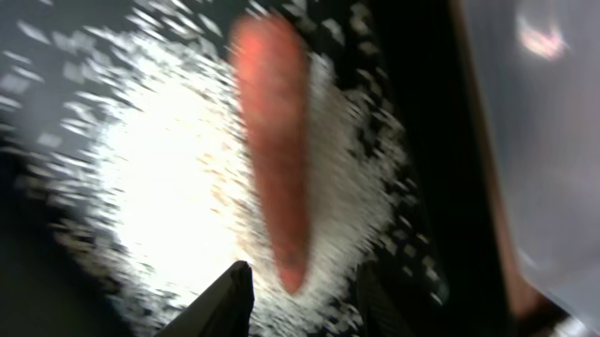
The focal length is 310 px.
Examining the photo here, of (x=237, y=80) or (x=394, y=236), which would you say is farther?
(x=394, y=236)

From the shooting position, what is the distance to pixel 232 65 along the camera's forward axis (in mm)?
127

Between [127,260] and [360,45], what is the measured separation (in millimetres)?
146

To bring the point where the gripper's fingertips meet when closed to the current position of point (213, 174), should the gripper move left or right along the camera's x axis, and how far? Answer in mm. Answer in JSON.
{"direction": "left", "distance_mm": 40}

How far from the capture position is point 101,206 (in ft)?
0.43

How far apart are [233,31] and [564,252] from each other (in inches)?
9.95

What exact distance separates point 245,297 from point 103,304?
10.1 cm

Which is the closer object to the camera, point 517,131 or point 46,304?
point 46,304

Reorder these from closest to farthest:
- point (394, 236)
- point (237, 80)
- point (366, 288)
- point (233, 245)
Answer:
point (366, 288), point (237, 80), point (233, 245), point (394, 236)

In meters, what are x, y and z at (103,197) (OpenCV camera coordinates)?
(-0.086, 0.013, 0.131)

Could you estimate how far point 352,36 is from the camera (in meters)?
0.14

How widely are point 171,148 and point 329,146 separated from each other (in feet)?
0.23

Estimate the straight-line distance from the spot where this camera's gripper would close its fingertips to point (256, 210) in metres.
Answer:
0.06

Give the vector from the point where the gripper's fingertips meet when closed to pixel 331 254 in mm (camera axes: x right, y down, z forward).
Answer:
(17, 12, 69)

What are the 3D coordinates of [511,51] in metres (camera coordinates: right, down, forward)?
(0.109, -0.062, 0.158)

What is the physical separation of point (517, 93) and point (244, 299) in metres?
0.17

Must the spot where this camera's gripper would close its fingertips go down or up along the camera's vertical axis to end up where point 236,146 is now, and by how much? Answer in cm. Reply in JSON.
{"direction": "up", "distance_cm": 4.4}

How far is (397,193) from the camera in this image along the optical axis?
0.537 feet

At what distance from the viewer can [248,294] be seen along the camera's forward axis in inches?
3.73

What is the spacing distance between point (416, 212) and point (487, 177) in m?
0.05

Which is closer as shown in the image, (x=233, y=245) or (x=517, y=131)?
(x=233, y=245)

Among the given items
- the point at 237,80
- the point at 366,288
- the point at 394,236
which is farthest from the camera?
the point at 394,236

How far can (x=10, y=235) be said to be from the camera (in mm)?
120

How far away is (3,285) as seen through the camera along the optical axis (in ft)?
0.37

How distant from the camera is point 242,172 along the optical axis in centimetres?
14.1

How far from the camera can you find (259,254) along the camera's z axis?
155 millimetres

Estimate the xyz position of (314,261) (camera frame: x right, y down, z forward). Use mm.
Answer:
(6, 50, 164)
